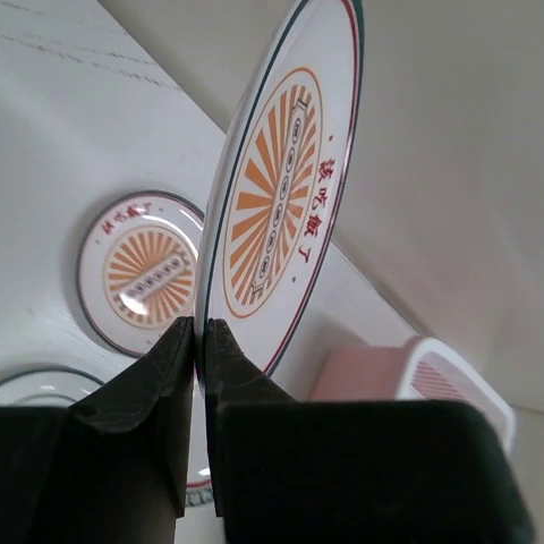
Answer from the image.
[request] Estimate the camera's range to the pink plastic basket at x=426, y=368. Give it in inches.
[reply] 24.4 inches
